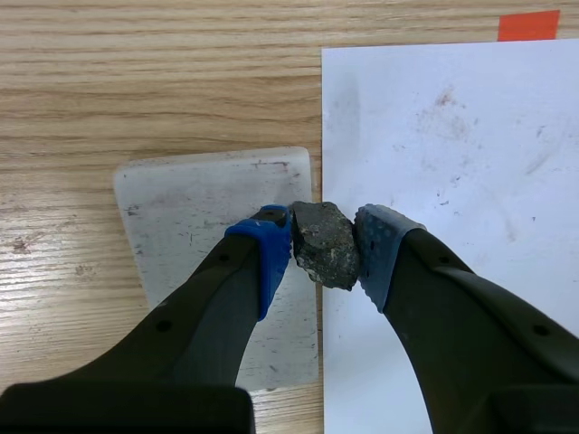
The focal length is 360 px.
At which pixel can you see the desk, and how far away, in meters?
(137,81), 0.108 meters

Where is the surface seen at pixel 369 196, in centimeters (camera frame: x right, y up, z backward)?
(2.8, 1.0, -13.1)

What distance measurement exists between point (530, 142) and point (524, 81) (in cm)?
2.2

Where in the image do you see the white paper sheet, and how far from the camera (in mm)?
(452, 136), 125 mm

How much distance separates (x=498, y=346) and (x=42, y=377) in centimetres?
17.4

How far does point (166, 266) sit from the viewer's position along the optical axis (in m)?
0.12

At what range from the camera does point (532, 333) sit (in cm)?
7.2

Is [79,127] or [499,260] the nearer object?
[79,127]

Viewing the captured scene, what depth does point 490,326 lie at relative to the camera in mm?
77

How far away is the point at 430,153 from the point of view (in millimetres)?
127

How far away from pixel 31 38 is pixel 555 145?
17.6 cm

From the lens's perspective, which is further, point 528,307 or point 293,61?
point 293,61

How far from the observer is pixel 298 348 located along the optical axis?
0.462ft

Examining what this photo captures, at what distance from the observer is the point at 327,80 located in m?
0.11

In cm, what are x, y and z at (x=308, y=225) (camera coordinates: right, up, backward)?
(0.5, -0.1, -12.5)

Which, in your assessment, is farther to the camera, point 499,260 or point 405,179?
point 499,260

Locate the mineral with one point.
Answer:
[325,245]

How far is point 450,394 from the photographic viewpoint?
9.1 centimetres

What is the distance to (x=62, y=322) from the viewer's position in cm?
14.0

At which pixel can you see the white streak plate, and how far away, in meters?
[194,218], 0.114 meters

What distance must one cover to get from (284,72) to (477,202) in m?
0.09
